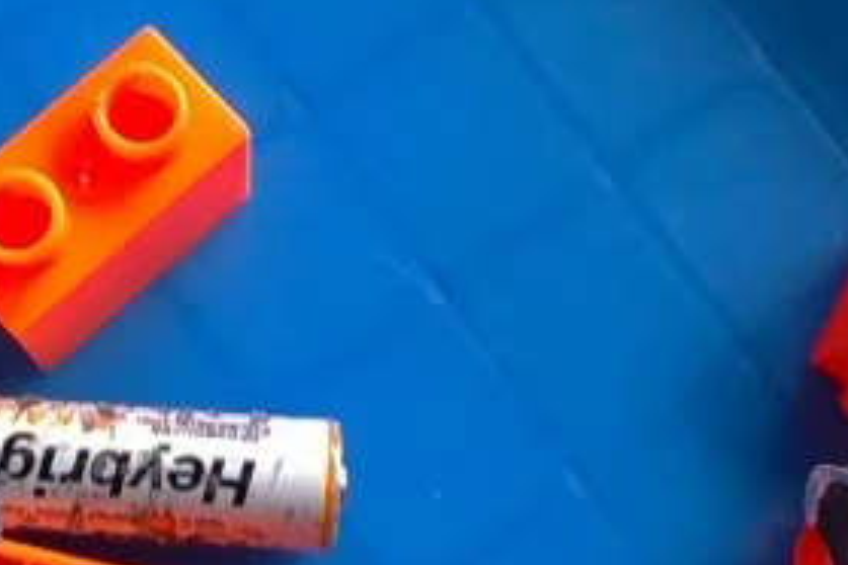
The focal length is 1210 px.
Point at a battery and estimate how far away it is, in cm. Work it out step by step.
Location: (98, 472)
Endpoints: (99, 534), (108, 404)
Span in the image = √((108 − 99)² + (534 − 404)²) = 130 px
Actual span ≈ 1.3 cm
Depth = focal length × actual span / span in the image = 1210 × 1.3 / 130 = 12.1 cm
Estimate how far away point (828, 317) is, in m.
0.13
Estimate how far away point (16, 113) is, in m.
0.13
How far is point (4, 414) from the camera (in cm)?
11.5
